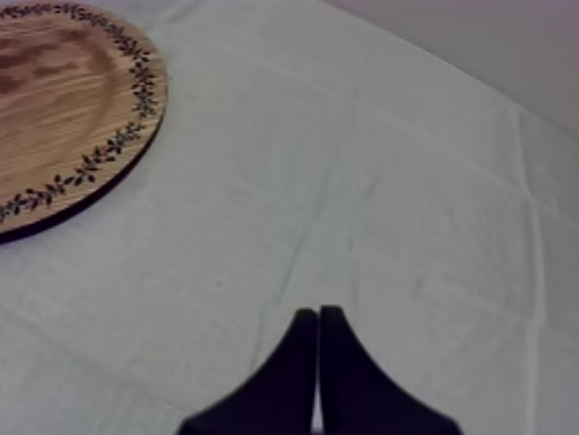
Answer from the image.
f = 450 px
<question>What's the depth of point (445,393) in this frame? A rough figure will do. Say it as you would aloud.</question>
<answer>twenty-eight centimetres</answer>
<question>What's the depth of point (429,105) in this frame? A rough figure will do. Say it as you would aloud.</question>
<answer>forty-eight centimetres</answer>
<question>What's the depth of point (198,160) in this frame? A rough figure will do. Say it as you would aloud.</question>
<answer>thirty-four centimetres</answer>
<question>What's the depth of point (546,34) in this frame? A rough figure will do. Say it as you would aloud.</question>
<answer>fifty centimetres</answer>
